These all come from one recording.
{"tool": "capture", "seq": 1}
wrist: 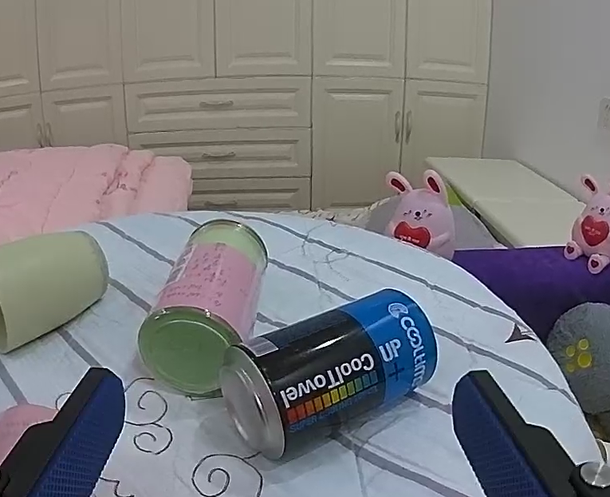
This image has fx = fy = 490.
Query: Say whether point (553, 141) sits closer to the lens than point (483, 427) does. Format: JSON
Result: {"answer": false}
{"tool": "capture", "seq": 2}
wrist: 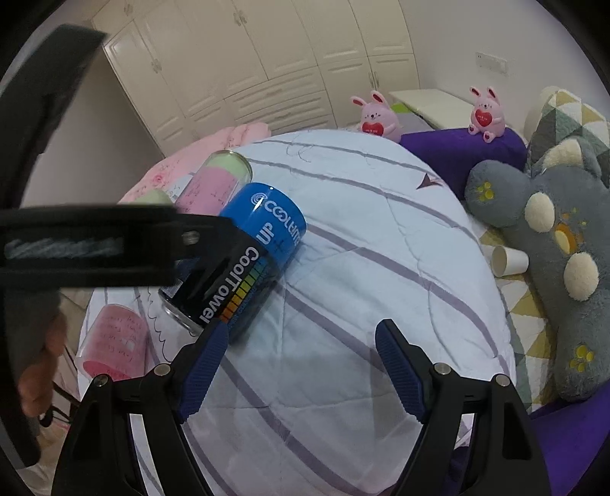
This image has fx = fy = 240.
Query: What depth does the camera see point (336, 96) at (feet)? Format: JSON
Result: {"answer_ft": 5.0}
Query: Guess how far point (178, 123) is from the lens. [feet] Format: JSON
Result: {"answer_ft": 5.4}
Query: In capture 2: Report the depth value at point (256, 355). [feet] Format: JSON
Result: {"answer_ft": 0.5}
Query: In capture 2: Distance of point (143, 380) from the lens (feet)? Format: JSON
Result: {"answer_ft": 0.2}
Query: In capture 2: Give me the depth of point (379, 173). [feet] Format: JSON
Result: {"answer_ft": 0.8}
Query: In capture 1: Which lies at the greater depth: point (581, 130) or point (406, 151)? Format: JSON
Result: {"answer": "point (406, 151)"}
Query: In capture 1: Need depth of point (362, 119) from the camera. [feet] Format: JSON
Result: {"answer_ft": 6.8}
